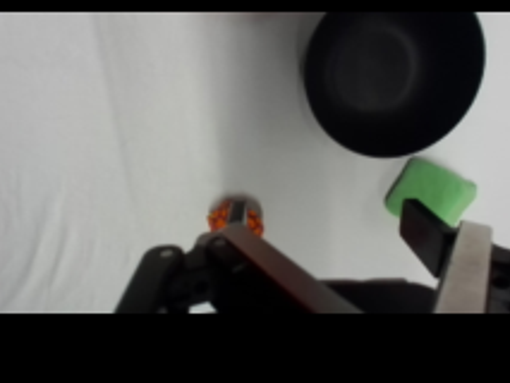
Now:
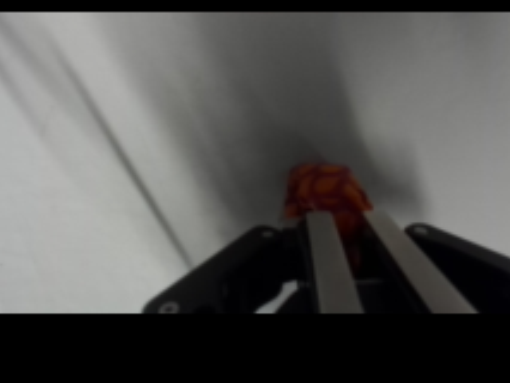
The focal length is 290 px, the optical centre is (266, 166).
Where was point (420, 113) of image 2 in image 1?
[280, 196]
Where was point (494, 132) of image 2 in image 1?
[304, 213]
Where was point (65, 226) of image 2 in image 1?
[113, 188]
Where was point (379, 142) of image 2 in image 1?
[261, 201]
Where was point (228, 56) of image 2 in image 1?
[214, 149]
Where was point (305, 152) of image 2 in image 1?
[231, 195]
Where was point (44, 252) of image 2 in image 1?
[97, 195]
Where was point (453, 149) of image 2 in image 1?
[288, 214]
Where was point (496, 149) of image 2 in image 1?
[304, 220]
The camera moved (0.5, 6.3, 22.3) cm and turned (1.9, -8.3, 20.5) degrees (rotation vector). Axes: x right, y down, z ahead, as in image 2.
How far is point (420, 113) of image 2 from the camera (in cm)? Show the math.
In image 1: (280, 196)
Lens distortion: small
Corrected for the turn = (280, 196) rotated by (-1.9, 8.3, -20.5) degrees = (334, 192)
Disparity in x = 334 - 420 = -86 px
Pixels from centre = 334 - 266 = 68 px
Depth = (focal length * move right - pixels from centre * move ahead) / disparity = (290 * 0.5 - 68 * 22.3) / (-86) = (145 - 1516.4) / (-86) = -1371.4 / (-86) = 15.9 cm
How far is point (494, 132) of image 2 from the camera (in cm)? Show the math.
In image 1: (304, 213)
Lens distortion: small
Corrected for the turn = (304, 213) rotated by (-1.9, 8.3, -20.5) degrees = (364, 200)
Disparity in x = 364 - 494 = -130 px
Pixels from centre = 364 - 266 = 98 px
Depth = (focal length * move right - pixels from centre * move ahead) / disparity = (290 * 0.5 - 98 * 22.3) / (-130) = (145 - 2185.4) / (-130) = -2040.4 / (-130) = 15.7 cm
